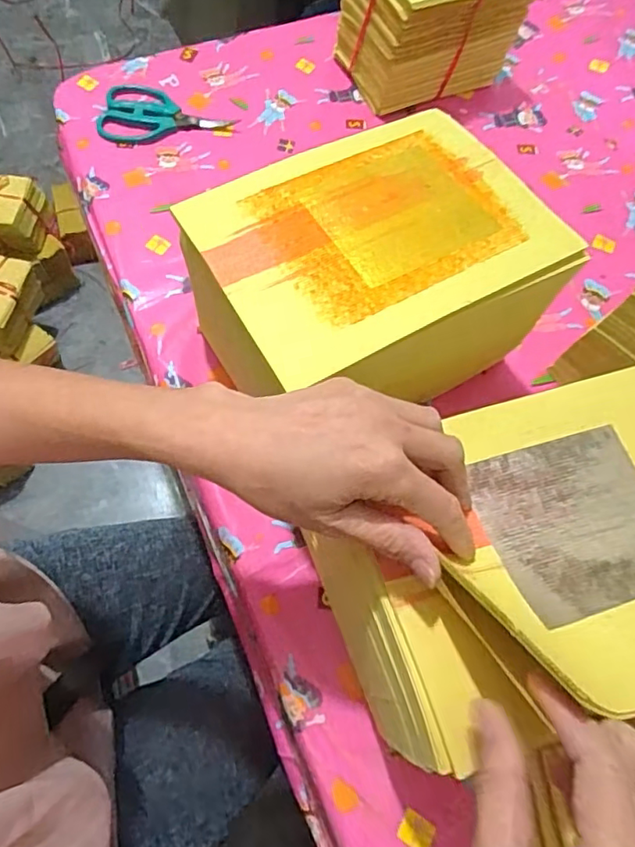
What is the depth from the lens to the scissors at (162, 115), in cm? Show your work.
Edge pixels: (96, 122), (232, 122)
Physical size parallel to the image plane ≈ 15.2 cm
Apparent size = 232 - 96 = 136 px
Focal length ≈ 580 px
Depth = focal length × physical size / apparent size = 580 × 15.2 / 136 = 64.8 cm
